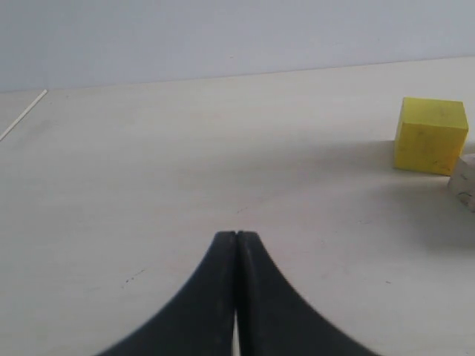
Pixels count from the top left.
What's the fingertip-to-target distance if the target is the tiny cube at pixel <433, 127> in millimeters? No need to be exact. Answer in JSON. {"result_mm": 323}
